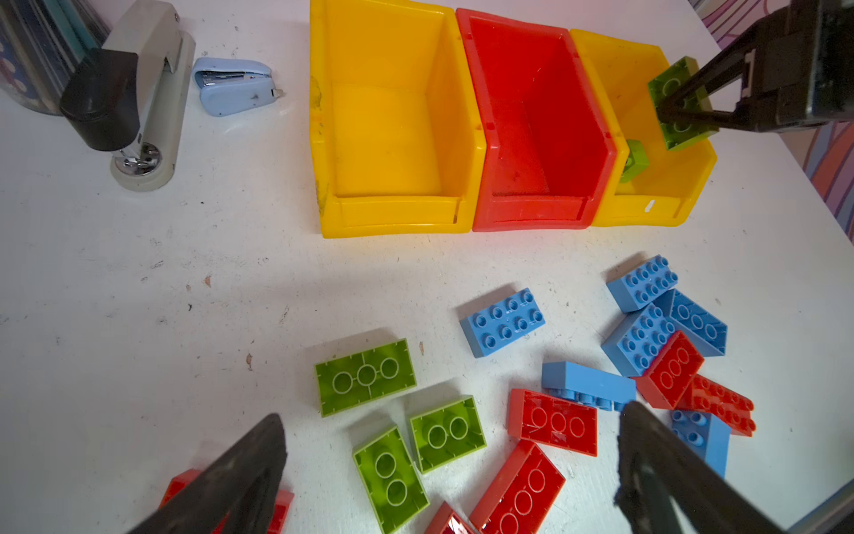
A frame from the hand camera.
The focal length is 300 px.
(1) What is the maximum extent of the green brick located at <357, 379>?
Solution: 2.5 inches
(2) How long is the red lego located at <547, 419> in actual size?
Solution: 2.7 inches
